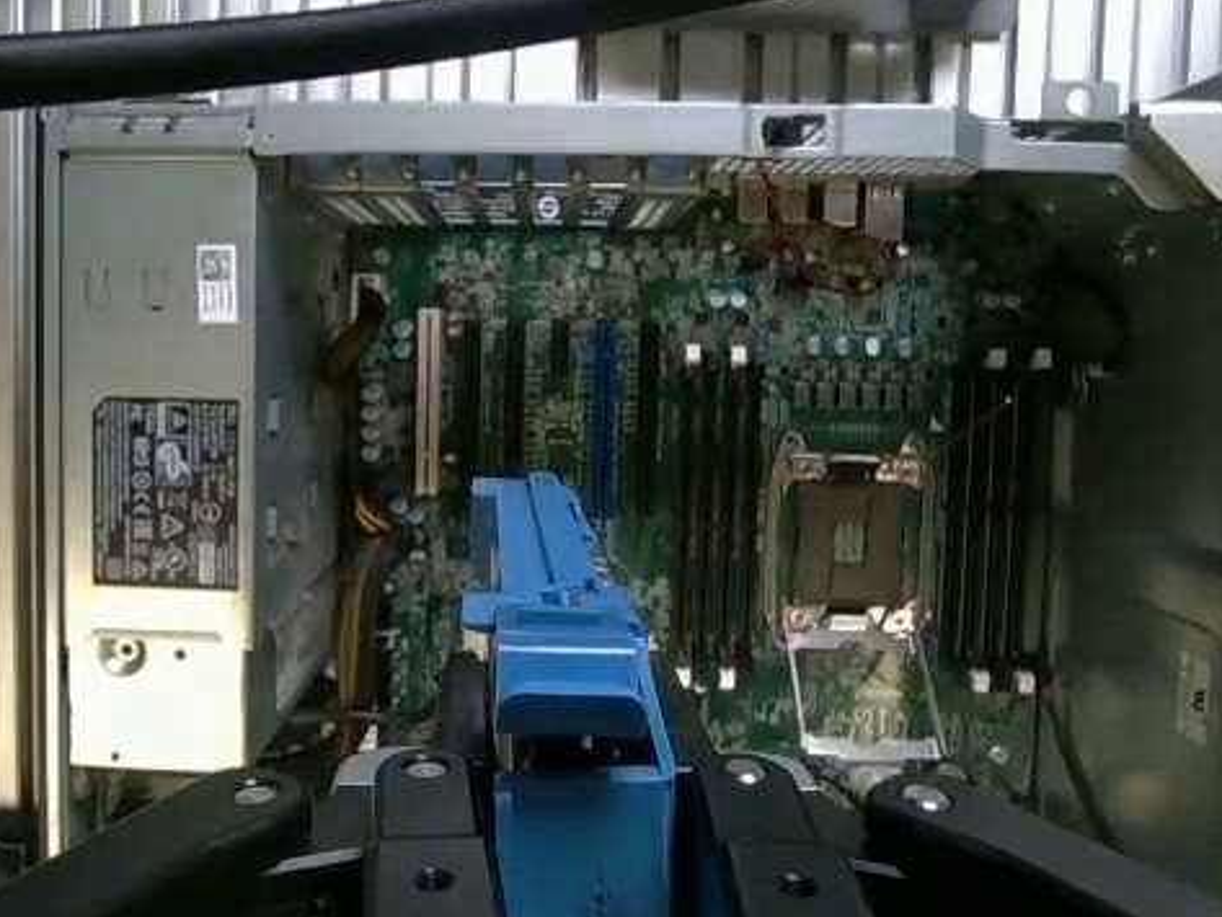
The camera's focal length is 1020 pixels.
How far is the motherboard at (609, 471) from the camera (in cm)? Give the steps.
Real span ≈ 31.5 cm
Edge pixels: (351, 457), (1024, 494)
Span in the image = √((1024 - 351)² + (494 - 457)²) = 674 px
Distance = focal length · real span / span in the image = 1020 · 31.5 / 674 = 47.7 cm
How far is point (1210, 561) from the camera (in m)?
0.347
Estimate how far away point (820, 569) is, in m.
0.477
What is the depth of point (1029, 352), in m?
0.461
